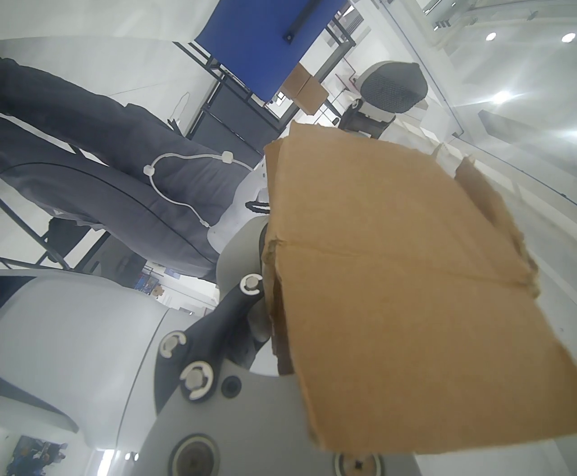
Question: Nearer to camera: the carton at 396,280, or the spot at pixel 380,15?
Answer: The carton at 396,280 is closer.

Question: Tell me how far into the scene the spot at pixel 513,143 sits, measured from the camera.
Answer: 403.4 cm.

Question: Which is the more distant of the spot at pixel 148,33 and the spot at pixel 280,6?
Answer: The more distant is the spot at pixel 280,6.

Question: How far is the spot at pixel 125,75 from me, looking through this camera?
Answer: The camera is 135.5 cm from the spot at pixel 125,75.

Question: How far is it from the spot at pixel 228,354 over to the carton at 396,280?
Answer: 6.0 cm or so.

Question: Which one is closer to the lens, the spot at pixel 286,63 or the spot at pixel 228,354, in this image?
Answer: Looks like the spot at pixel 228,354.

